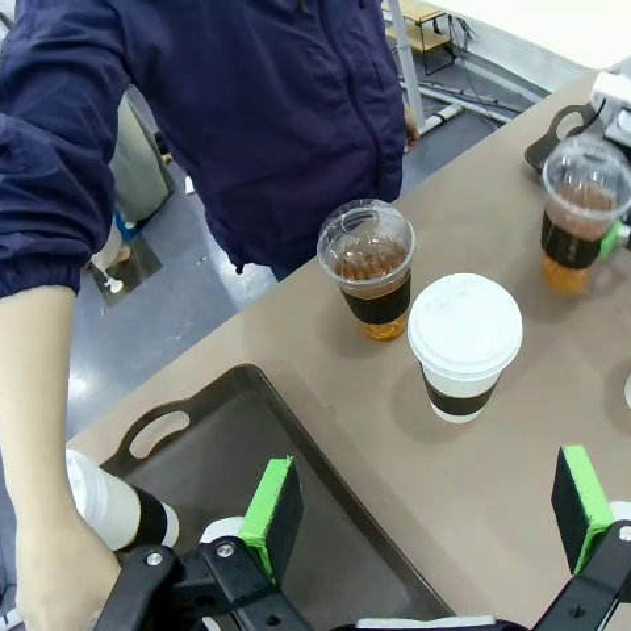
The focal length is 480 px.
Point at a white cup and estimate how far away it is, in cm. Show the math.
Pixel: (464, 327)
Opposite edges: (410, 315), (502, 370)
Size in the image = sqrt((502 - 410)^2 + (370 - 315)^2) = 107 px
Physical size: about 8.3 cm
Depth = focal length * physical size / size in the image = 480 * 8.3 / 107 = 37.2 cm
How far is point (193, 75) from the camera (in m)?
0.461
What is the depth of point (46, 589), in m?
0.249
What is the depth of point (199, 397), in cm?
53.0
